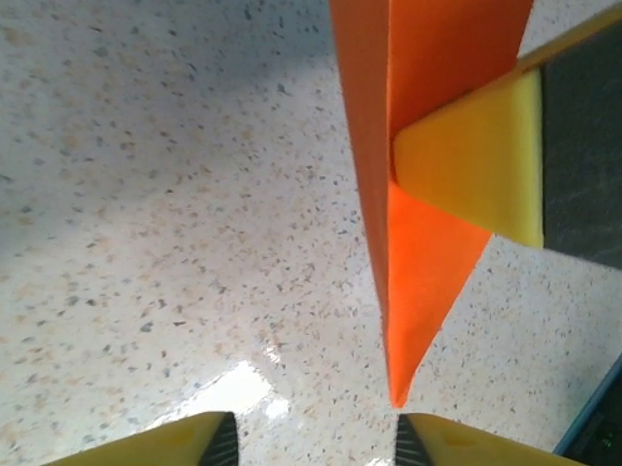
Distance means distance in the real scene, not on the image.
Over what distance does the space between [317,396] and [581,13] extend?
34.8cm

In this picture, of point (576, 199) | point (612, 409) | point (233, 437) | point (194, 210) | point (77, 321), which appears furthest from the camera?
point (612, 409)

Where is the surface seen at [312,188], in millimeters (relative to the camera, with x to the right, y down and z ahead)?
(1, -19, 218)

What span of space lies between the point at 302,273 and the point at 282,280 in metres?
0.01

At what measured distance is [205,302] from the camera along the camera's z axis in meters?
0.19

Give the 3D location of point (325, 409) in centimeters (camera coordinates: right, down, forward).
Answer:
(0.7, 8.0, 21.9)

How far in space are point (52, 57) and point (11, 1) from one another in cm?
1.8

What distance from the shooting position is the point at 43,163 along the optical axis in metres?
0.15

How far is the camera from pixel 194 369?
0.18m

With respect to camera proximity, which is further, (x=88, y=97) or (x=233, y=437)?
(x=88, y=97)

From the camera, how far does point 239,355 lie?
194 millimetres

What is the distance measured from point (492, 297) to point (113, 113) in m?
0.23

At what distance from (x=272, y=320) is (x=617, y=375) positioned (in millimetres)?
352

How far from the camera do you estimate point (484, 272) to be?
29.3 cm

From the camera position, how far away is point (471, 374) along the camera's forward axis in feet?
0.93

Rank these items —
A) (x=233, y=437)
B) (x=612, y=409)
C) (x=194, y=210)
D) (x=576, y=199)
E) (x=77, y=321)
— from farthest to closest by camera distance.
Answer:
(x=612, y=409) > (x=194, y=210) > (x=77, y=321) > (x=233, y=437) > (x=576, y=199)

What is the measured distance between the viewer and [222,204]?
0.19 metres

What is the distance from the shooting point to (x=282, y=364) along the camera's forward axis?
20.6 cm

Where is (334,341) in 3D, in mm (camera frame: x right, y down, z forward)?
(11, 50, 223)

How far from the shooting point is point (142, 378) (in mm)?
170

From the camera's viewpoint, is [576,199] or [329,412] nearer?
[576,199]

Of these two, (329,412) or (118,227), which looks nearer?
(118,227)

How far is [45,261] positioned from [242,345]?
0.258 ft
